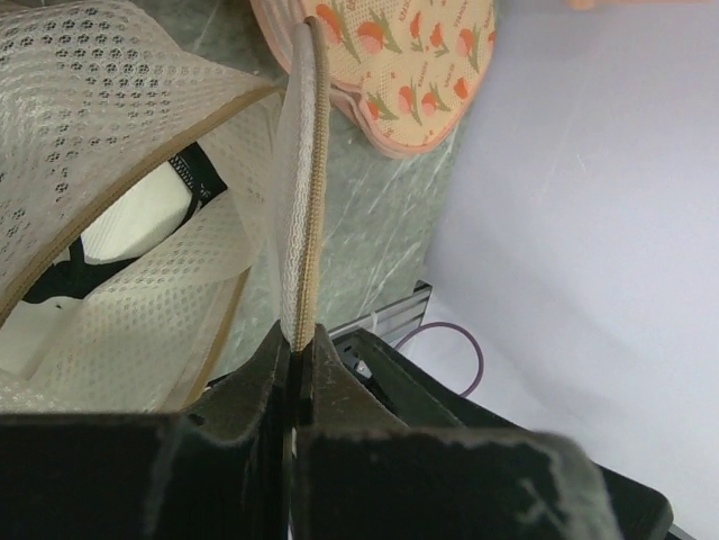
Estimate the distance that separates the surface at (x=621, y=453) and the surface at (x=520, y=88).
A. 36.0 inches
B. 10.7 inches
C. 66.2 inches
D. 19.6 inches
D
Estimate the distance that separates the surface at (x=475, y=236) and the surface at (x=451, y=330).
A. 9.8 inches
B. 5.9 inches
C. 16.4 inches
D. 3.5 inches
B
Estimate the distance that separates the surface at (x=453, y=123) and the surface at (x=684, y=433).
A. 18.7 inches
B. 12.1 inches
A
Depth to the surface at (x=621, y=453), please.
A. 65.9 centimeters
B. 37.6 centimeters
A
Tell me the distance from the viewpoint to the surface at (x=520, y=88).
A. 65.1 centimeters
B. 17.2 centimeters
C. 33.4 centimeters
A
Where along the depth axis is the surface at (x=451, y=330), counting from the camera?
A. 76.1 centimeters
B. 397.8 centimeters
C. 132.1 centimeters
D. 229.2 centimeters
A
